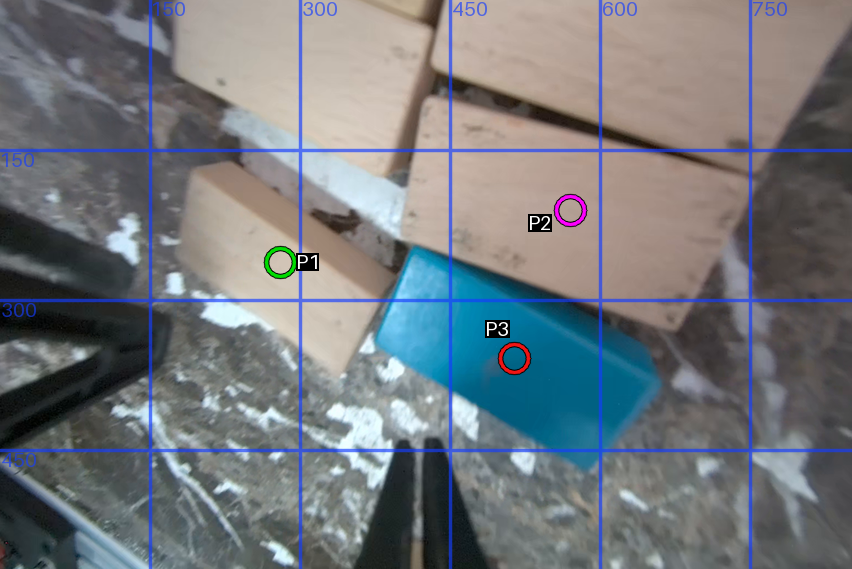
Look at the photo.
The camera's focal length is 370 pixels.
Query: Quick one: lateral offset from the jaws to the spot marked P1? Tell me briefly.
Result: Around 1.4 in left.
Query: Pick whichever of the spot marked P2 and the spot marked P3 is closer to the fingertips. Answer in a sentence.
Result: The spot marked P3 is nearest.
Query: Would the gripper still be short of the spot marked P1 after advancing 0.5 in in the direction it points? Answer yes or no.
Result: Yes.
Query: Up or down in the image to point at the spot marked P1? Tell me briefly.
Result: Up in the wrist-cam view.
